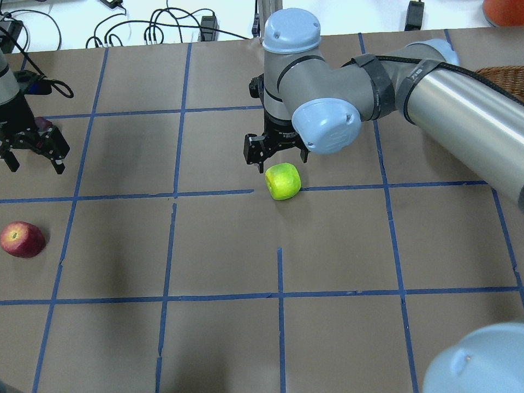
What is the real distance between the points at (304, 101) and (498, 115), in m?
0.207
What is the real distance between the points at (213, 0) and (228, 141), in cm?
62.0
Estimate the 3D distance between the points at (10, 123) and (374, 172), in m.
0.725
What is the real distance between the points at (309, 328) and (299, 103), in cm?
47.2
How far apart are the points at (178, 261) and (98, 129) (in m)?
0.428
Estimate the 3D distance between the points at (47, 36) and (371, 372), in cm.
136.0
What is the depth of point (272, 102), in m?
0.587
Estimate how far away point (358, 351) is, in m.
0.736
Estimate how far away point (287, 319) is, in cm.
76.6
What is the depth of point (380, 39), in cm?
105.0
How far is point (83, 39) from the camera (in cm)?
121.7
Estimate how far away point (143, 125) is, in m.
0.985
